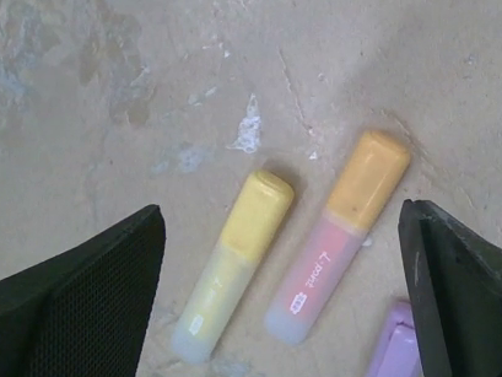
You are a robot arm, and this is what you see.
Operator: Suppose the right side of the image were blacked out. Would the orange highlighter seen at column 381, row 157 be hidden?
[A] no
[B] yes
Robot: [B]
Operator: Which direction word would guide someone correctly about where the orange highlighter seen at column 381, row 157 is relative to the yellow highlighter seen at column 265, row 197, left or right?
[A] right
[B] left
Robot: [A]
